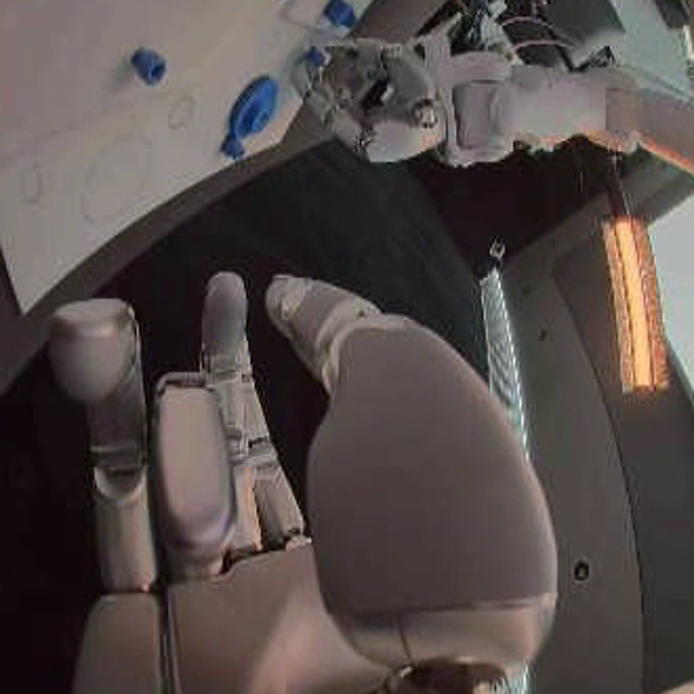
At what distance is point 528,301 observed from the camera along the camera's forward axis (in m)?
2.141

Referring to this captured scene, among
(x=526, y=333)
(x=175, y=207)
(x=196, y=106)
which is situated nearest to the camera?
(x=196, y=106)

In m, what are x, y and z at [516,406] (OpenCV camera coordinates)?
(1.202, 0.310, 1.804)

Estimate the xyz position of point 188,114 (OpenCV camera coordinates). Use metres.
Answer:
(-0.121, -0.154, 0.178)

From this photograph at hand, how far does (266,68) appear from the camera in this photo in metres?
0.215

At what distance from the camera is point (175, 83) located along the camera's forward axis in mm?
138

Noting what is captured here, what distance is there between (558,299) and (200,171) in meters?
2.465

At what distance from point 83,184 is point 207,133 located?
0.435 ft

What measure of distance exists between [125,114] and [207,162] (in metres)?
0.154

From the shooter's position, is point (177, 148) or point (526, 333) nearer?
point (177, 148)

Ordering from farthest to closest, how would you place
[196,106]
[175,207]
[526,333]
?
[526,333] → [175,207] → [196,106]

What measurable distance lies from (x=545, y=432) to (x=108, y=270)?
2.083 metres

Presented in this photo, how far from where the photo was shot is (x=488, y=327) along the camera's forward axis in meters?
2.355

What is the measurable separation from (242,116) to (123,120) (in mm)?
138

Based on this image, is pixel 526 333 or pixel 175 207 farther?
pixel 526 333

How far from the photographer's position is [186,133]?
0.195 meters

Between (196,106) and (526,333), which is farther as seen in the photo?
(526,333)

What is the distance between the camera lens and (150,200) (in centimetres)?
21.4

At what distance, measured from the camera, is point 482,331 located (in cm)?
232.0

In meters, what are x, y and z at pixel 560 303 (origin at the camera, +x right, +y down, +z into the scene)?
(1.666, -0.301, 1.887)

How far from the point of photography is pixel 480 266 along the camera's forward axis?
2.625 meters

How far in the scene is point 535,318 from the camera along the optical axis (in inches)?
79.53

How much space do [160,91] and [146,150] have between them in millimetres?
47
